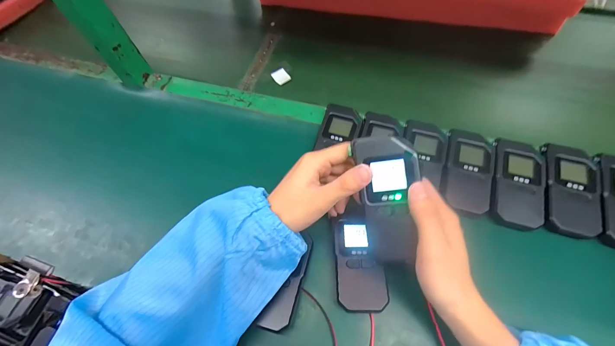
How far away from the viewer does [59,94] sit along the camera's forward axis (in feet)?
1.497

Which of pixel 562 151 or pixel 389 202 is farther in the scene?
pixel 562 151

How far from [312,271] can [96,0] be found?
45.4 cm

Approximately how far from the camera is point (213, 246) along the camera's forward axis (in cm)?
26.7

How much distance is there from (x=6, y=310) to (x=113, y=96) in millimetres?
355

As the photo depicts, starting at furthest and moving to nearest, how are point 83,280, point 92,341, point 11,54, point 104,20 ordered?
1. point 11,54
2. point 104,20
3. point 83,280
4. point 92,341

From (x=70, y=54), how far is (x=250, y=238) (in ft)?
1.882

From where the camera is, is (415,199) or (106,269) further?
(106,269)

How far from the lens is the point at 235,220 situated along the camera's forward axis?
261 mm

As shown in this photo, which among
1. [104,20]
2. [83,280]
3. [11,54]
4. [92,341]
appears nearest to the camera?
[92,341]

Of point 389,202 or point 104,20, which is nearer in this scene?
point 389,202

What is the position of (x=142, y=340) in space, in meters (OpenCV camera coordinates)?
(-0.155, 0.157, 0.257)

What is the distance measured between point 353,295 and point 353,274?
21mm

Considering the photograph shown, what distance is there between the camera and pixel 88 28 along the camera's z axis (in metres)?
0.369

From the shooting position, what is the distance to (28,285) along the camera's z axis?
34.0 cm

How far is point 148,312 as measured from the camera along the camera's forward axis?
261mm

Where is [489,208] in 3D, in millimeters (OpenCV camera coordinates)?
(221, 43, 333)

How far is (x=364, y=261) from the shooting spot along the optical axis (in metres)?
0.306

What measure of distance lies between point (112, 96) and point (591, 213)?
0.702 meters

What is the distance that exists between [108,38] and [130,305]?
14.26 inches

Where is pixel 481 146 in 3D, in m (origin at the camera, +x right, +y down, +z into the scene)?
(0.231, -0.035, 0.364)

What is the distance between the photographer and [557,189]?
33.6 cm

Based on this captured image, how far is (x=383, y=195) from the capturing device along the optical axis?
0.261m
